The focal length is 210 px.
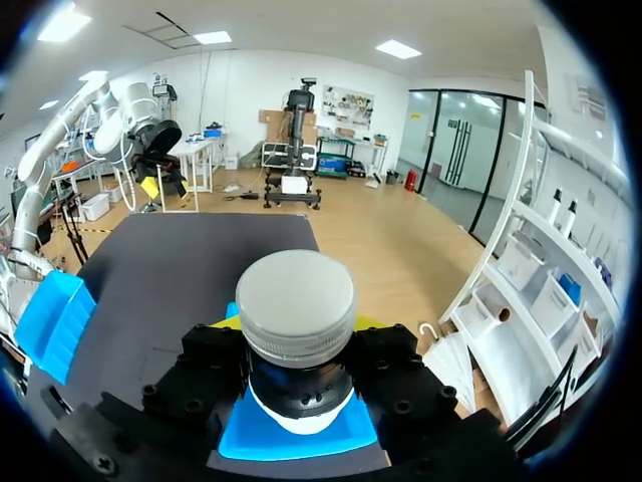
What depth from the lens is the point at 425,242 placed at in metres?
2.23

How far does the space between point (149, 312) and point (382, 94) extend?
477.8cm

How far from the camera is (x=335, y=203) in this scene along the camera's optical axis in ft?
9.23

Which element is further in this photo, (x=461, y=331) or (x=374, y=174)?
(x=374, y=174)

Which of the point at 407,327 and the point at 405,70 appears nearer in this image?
the point at 407,327

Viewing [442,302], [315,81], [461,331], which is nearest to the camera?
[461,331]

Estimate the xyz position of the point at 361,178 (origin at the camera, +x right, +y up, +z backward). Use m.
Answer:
(1.034, 1.129, -4.028)

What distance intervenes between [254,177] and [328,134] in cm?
172.4

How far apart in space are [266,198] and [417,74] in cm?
394.6

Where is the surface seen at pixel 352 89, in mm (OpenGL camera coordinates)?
(848, 2856, -3405)

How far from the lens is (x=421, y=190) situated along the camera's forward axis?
3.72 metres

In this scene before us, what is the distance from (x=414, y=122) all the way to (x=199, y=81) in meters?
4.36

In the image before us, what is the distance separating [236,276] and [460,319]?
1.39m

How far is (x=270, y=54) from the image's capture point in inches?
109.55

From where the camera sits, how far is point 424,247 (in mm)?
2141

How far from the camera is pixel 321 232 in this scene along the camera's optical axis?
7.064 feet

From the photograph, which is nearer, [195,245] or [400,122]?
[195,245]

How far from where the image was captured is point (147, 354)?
232 mm

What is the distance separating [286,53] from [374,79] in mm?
1817

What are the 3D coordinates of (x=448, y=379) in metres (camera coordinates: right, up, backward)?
(0.818, -0.845, -0.825)

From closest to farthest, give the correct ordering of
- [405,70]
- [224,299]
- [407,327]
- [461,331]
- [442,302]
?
1. [224,299]
2. [461,331]
3. [407,327]
4. [442,302]
5. [405,70]

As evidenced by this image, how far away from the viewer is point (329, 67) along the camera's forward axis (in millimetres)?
3094

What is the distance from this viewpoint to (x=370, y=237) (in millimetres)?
2192
